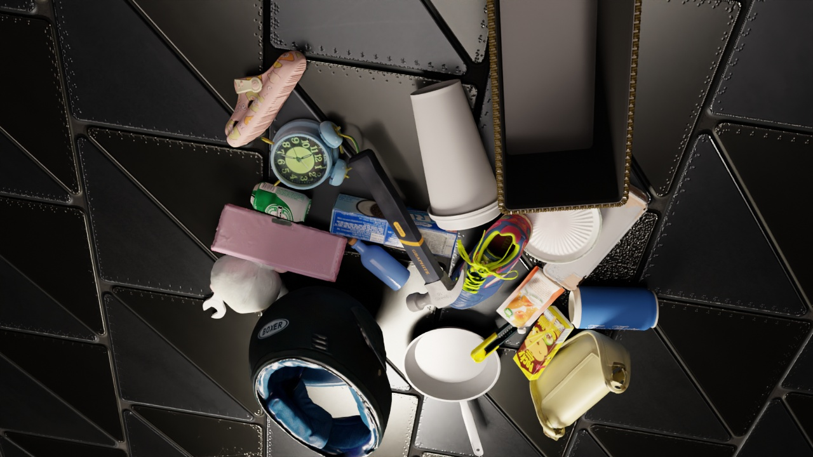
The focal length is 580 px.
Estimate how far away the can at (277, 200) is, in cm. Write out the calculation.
Edge pixels: (251, 193), (308, 211)
Actual span across the view ≈ 10.8 cm
Apparent span = √((308 - 251)² + (211 - 193)²) = 60 px
Distance = focal length · actual span / apparent span = 580 · 10.8 / 60 = 104.4 cm
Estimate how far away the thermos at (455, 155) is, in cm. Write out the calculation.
Edge pixels: (443, 81), (467, 229)
Actual span across the view ≈ 24.3 cm
Apparent span = √((467 - 443)² + (229 - 81)²) = 150 px
Distance = focal length · actual span / apparent span = 580 · 24.3 / 150 = 94.0 cm
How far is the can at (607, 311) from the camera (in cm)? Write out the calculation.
Edge pixels: (568, 307), (658, 309)
Actual span across the view ≈ 16.8 cm
Apparent span = √((658 - 568)² + (309 - 307)²) = 90 px
Distance = focal length · actual span / apparent span = 580 · 16.8 / 90 = 108.3 cm
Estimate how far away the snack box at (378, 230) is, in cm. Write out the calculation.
Edge pixels: (332, 213), (456, 239)
Actual span across the view ≈ 22.9 cm
Apparent span = √((456 - 332)² + (239 - 213)²) = 127 px
Distance = focal length · actual span / apparent span = 580 · 22.9 / 127 = 104.6 cm
